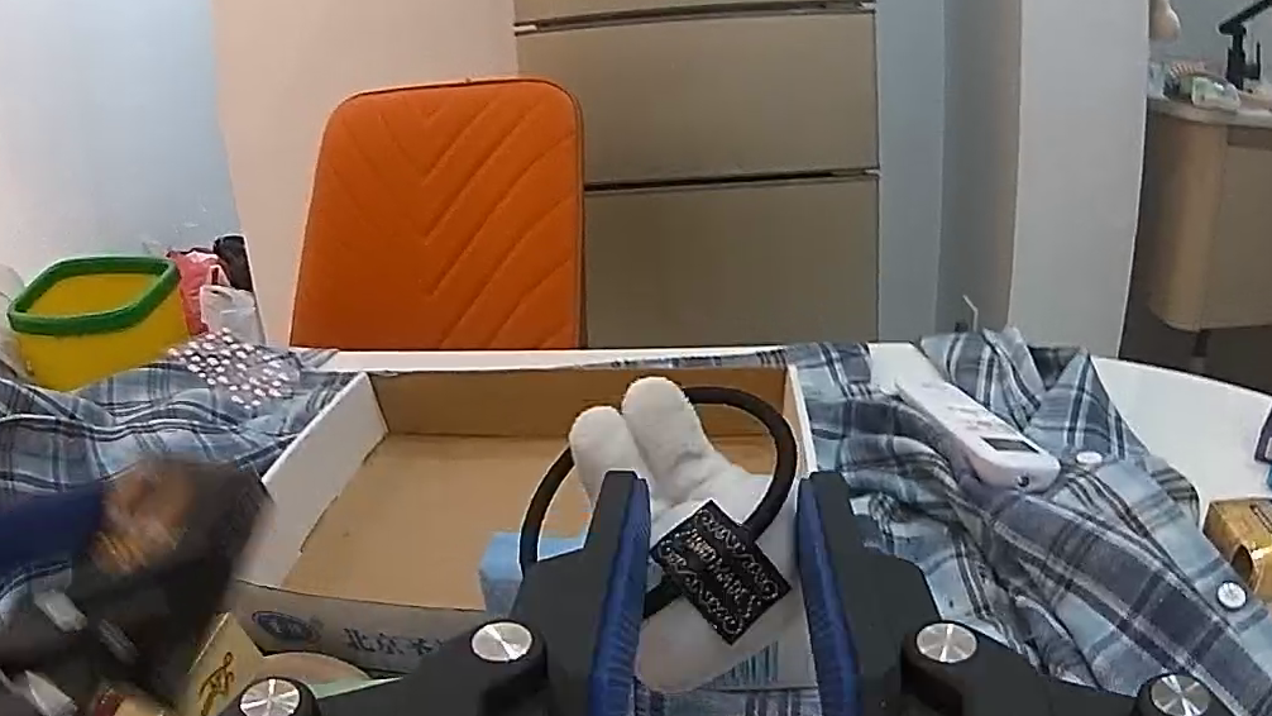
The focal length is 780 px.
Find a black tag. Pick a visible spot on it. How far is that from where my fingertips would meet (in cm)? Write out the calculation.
Where the fingertips would meet: pixel (729, 507), depth ≈ 12.9 cm
Black tag: pixel (718, 567), depth ≈ 11.7 cm
Forward = object depth − fingertip depth = 11.7 − 12.9 = -1.2 cm
Right of the fingertips ≈ -0.2 cm
Down from the fingertips ≈ 0.7 cm
Straight-line distance = √(forward² + right² + down²) = √((-1.2)² + (-0.2)² + 0.7²) = 1.4 cm
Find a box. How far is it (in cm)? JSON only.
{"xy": [430, 453], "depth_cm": 39.7}
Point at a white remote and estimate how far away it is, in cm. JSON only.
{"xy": [991, 447], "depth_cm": 32.8}
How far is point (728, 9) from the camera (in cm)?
104.2
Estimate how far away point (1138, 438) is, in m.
0.370
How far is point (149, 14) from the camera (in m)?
2.454
